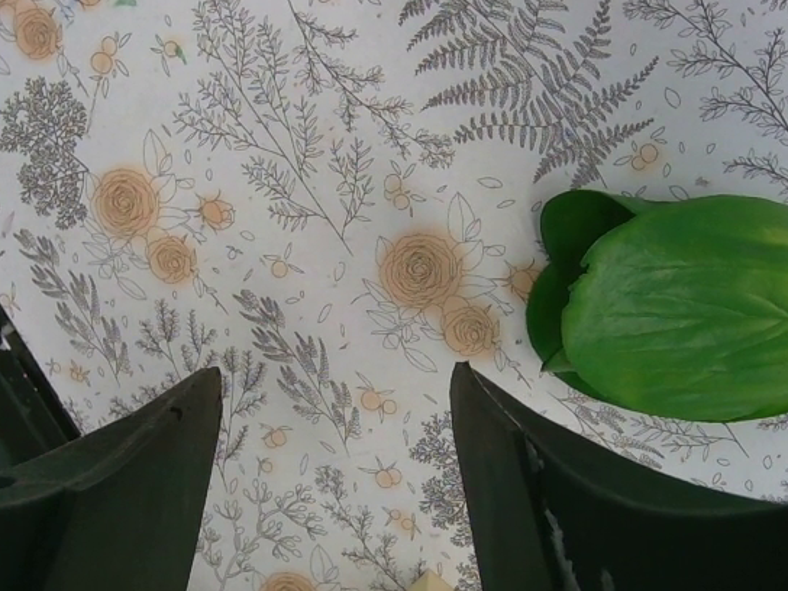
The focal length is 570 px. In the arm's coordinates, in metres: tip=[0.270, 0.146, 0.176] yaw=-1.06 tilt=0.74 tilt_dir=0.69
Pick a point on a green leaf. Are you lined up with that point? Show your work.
Green leaf: pixel (682, 316)
Going straight down, the gripper lands at: (388, 300)
Error right in the image ≈ 0.121 m
Error up in the image ≈ 0.005 m, after correcting for the viewing angle (in raw pixels, the point is below the landing spot)
Image right, in the arm's axes = (cos(yaw), sin(yaw)) = (cos(-1.06), sin(-1.06)) = (0.489, -0.872)
Image up, in the arm's axes = (-sin(yaw), cos(yaw)) = (0.872, 0.489)
Move = error right · image right + error up · image up = 0.121 · (0.489, -0.872) + 0.005 · (0.872, 0.489) = (0.064, -0.103) m
Goal = tip + move = (0.270, 0.146) + (0.064, -0.103) = (0.334, 0.043) m
Distance to move = √(0.064² + (-0.103)²) = 0.121 m
Lined up (within 0.02 m)? 0.121 ≥ 0.02, so no
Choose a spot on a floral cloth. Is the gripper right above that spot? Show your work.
Floral cloth: pixel (274, 167)
Going straight down, the gripper lands at: (388, 300)
Error right in the image ≈ -0.063 m
Error up in the image ≈ 0.072 m
Image right, in the arm's axes = (cos(yaw), sin(yaw)) = (cos(-1.06), sin(-1.06)) = (0.489, -0.872)
Image up, in the arm's axes = (-sin(yaw), cos(yaw)) = (0.872, 0.489)
Move = error right · image right + error up · image up = -0.063 · (0.489, -0.872) + 0.072 · (0.872, 0.489) = (0.032, 0.090) m
Goal = tip + move = (0.270, 0.146) + (0.032, 0.090) = (0.302, 0.236) m
Distance to move = √(0.032² + 0.090²) = 0.096 m
Lined up (within 0.02 m)? 0.096 ≥ 0.02, so no
